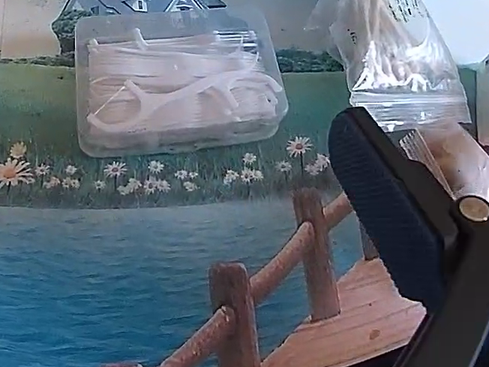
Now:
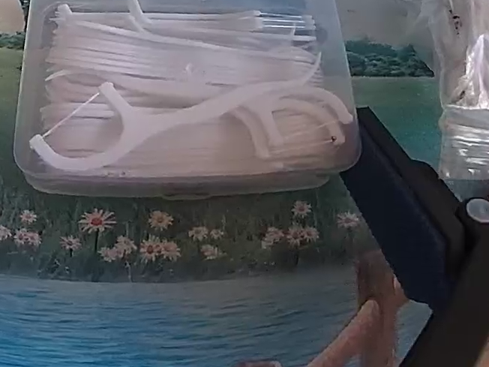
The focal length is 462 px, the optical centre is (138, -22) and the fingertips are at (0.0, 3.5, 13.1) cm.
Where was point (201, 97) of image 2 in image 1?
[185, 83]
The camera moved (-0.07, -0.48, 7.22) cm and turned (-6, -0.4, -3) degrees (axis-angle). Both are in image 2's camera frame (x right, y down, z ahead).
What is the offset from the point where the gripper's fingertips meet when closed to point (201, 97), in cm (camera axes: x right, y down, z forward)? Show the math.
In image 1: (185, 83)
Lens distortion: small
With the camera's turn undone = (185, 83) rotated by (6, 0.4, 3) degrees = (183, 36)
Shift in y = 36 − 97 = -61 px
Pixels from centre = 36 − (-22) = 58 px
Depth = (focal length × move down − pixels from centre × move ahead) / shift = (462 × (-0.48) − 58 × 7.22) / (-61) = (-221.76 − 418.76) / (-61) = -640.52 / (-61) = 10.5 cm
Right of the camera = (x − centre x) × depth / focal length = (201 − 138) × 10.5 / 462 = 1.4 cm
Down from the camera = (y − centre y) × depth / focal length = (97 − (-22)) × 10.5 / 462 = 2.7 cm
From the fingertips = (right, down, depth) − fingertips = (1.4, 2.7, 10.5) − (0.0, 3.5, 13.1) = (1.4, -0.8, -2.6) cm
Is that point where the fingertips would close? maybe
